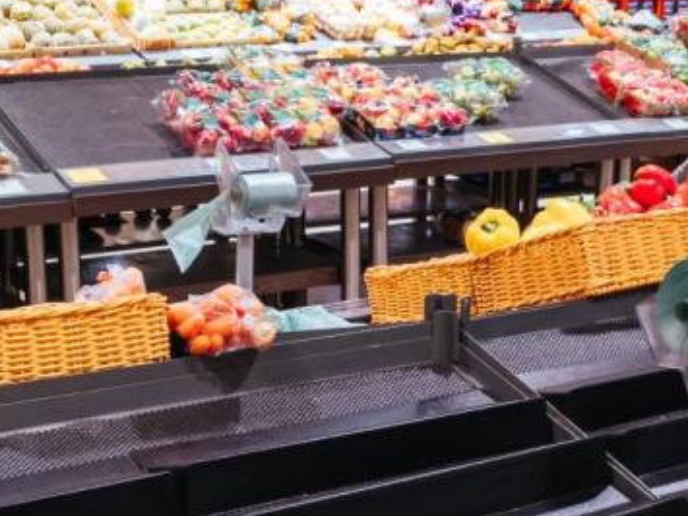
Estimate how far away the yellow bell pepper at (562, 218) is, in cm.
294.5
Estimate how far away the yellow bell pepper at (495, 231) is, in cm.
294.9
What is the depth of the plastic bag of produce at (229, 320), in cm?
239.1
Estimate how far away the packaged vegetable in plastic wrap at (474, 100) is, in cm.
533.2
